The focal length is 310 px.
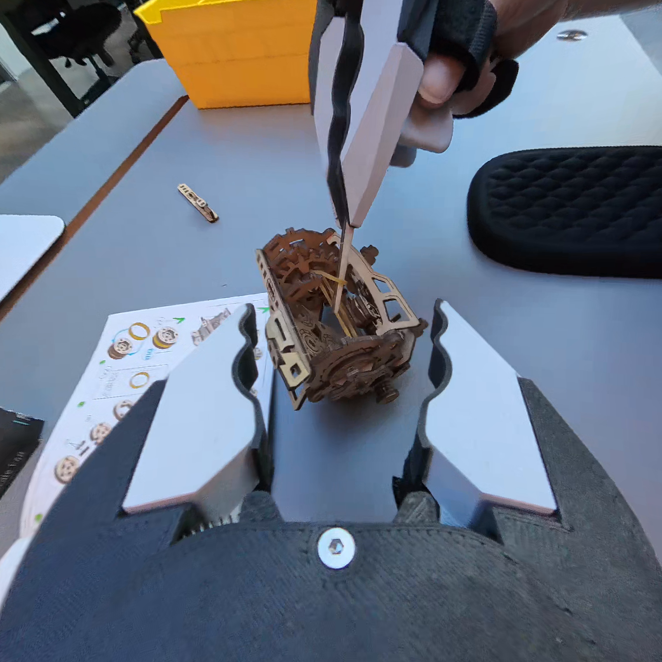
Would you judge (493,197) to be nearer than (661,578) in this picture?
No

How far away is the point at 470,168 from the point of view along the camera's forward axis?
0.286 meters

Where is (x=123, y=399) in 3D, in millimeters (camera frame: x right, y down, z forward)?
(-137, 45, 216)

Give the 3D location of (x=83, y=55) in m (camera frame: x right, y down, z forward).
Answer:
(-1.525, -1.712, 2.016)

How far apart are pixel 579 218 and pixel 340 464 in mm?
231

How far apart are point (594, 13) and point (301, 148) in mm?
258

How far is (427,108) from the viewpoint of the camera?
0.142 m

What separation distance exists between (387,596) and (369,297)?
0.387 feet

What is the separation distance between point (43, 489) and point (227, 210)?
25.2cm

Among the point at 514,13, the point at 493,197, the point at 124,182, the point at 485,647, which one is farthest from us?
the point at 124,182

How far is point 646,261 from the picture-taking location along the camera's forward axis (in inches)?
7.49

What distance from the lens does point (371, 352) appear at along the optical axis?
0.458ft

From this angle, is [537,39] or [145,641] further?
[537,39]

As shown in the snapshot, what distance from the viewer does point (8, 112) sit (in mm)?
2865

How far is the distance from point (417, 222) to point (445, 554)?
254 millimetres

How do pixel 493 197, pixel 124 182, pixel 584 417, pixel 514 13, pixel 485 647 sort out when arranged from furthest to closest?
pixel 124 182
pixel 493 197
pixel 584 417
pixel 514 13
pixel 485 647

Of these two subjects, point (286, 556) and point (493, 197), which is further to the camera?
point (493, 197)

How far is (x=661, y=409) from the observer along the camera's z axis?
0.521 feet

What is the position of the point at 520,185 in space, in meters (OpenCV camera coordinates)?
(0.150, -0.115, 0.238)

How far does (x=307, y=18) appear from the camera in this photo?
0.322 metres

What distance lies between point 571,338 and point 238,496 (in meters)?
0.208

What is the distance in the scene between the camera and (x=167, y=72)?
1.781ft

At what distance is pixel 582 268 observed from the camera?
204mm
